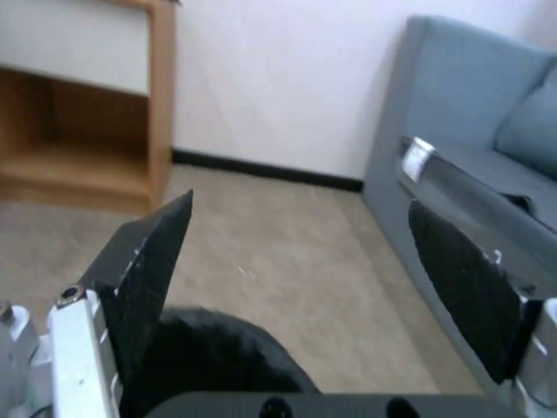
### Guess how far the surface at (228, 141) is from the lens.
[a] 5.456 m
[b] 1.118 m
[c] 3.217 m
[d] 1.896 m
b

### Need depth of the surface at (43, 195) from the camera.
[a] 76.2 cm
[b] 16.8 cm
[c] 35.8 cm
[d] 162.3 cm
a

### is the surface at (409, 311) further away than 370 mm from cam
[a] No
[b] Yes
b

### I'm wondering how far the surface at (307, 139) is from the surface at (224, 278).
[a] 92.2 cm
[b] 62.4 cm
b

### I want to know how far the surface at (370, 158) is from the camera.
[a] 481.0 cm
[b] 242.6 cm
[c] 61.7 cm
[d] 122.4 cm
d

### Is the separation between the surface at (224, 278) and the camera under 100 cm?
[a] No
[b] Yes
b

